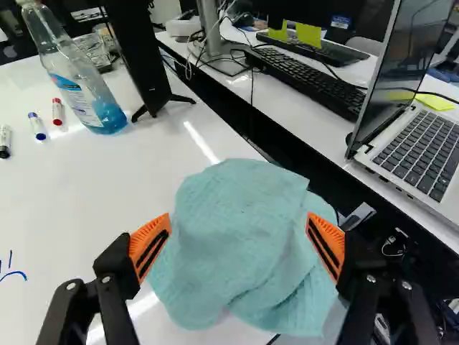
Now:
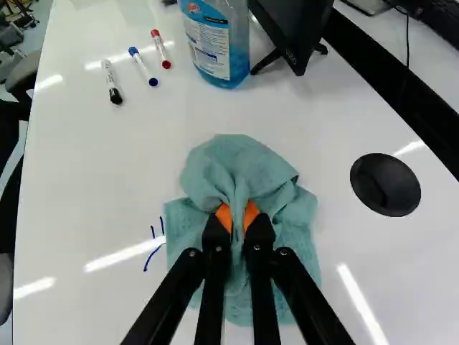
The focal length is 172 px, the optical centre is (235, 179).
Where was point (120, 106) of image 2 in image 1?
[6, 160]
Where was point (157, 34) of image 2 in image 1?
[57, 101]
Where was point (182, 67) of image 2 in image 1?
[72, 123]
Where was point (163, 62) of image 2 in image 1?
[54, 121]
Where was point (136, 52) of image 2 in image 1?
[34, 115]
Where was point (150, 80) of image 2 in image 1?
[38, 135]
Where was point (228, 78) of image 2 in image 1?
[102, 125]
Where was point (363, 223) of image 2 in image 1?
hidden
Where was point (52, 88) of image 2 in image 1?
out of view
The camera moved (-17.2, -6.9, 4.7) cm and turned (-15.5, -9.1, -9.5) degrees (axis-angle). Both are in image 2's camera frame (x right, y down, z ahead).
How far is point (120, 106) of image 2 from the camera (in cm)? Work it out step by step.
Same point in image 1: (6, 160)
Lens distortion: too large to triangulate
Depth: about 30.5 cm
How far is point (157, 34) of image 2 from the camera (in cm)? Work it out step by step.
Same point in image 1: (57, 101)
Lens distortion: too large to triangulate
Depth: about 36.4 cm
